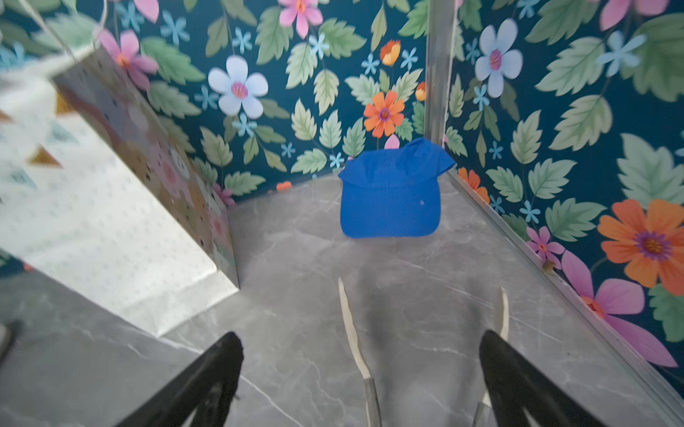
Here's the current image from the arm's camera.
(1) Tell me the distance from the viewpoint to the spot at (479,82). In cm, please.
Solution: 37.9 cm
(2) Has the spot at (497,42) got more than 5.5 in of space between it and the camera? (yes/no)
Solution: Yes
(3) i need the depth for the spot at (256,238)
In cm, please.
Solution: 40.8 cm
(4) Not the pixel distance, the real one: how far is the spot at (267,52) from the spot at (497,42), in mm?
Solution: 337 mm
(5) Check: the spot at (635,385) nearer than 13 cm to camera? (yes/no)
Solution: No
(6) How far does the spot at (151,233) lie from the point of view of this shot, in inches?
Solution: 9.6 in
